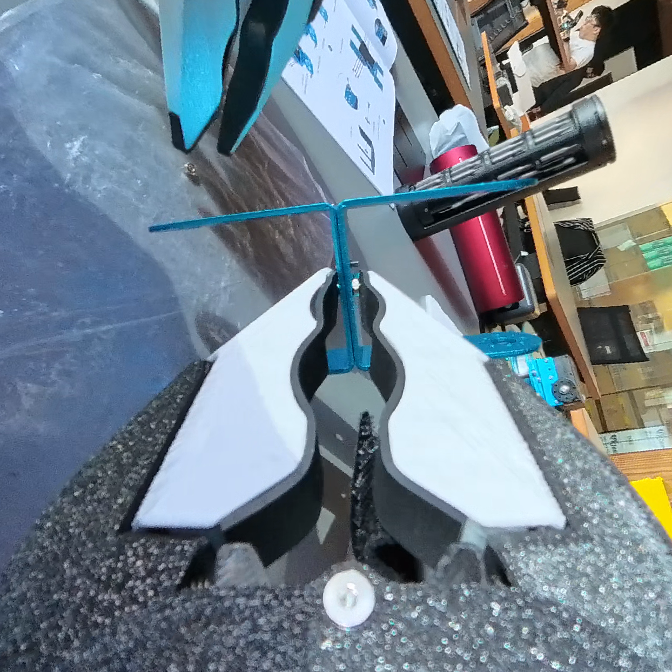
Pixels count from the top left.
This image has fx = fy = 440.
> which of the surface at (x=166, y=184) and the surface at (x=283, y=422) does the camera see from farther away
the surface at (x=166, y=184)
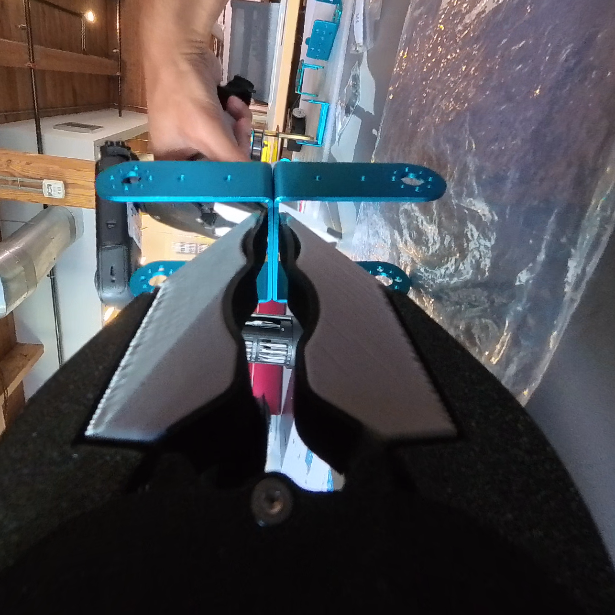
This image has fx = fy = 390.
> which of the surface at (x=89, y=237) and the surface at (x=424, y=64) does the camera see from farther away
the surface at (x=89, y=237)
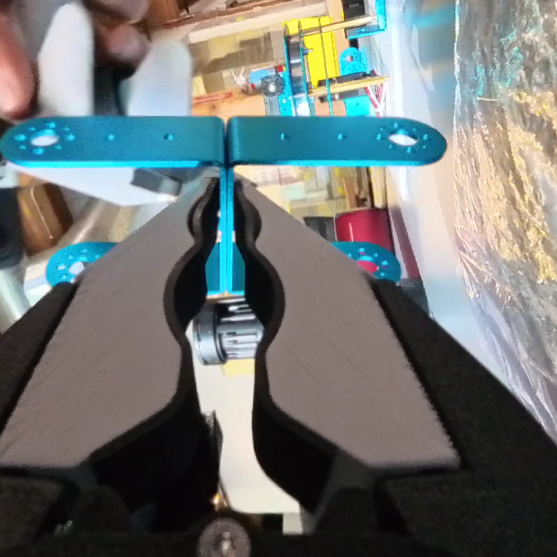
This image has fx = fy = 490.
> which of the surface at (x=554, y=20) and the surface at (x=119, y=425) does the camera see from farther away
the surface at (x=554, y=20)
